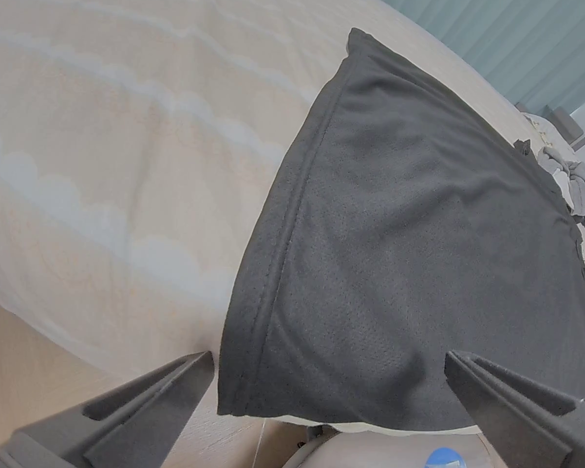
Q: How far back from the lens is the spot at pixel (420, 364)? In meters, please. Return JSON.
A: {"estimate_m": 0.104}
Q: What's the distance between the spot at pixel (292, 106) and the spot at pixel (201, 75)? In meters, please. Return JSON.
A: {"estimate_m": 0.063}
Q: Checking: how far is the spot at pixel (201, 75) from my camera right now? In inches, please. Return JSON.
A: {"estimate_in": 5.6}
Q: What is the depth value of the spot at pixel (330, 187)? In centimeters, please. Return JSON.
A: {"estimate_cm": 13.2}
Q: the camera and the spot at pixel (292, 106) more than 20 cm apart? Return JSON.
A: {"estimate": false}
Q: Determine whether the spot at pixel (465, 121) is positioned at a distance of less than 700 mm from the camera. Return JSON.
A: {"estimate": true}
